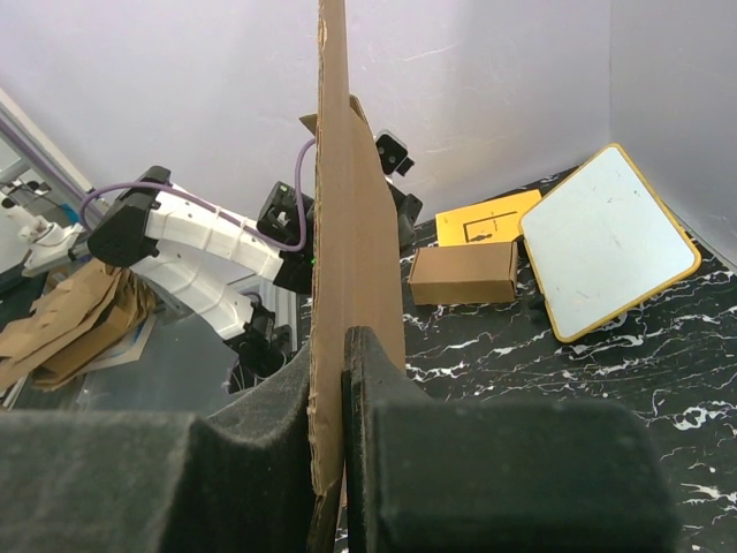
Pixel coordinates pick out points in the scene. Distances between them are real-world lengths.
Calculate the distance from the point at column 249, row 257 to the point at column 235, row 190. 37.0 cm
Estimate, in the real 3D scene, the distance from the point at column 675, row 302 to the point at column 198, row 40. 85.4 cm
What's the depth of the point at column 235, row 190 in this frame? 92.9 cm
What's the depth to the point at column 699, row 424? 54.8 cm
Checking: how far is the point at column 297, row 134 from my camera right now? 86.4 cm
How long would a straight line from the point at column 692, row 44 to the point at column 699, row 424 be? 52.7 cm
When you look at this picture and think about how far things are from the camera, which would you say is nearer, the point at column 198, row 40 or the point at column 249, row 257? The point at column 249, row 257
